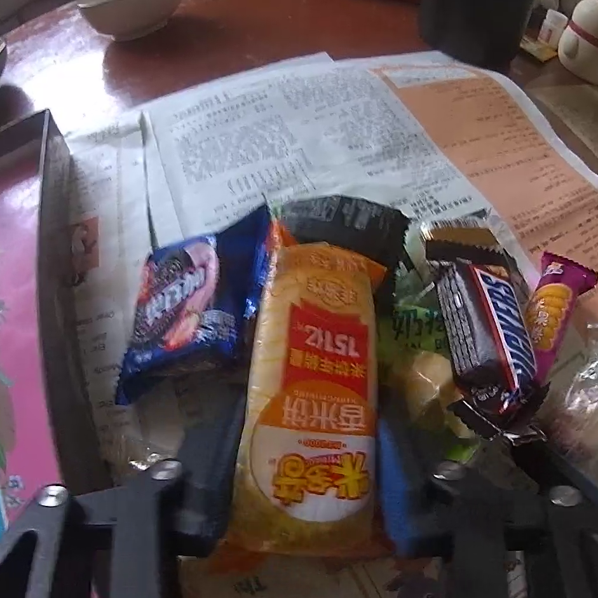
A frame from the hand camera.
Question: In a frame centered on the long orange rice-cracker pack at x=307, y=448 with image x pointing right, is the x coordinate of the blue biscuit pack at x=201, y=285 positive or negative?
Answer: negative

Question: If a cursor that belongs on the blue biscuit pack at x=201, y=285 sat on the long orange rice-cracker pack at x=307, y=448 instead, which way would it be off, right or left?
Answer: right

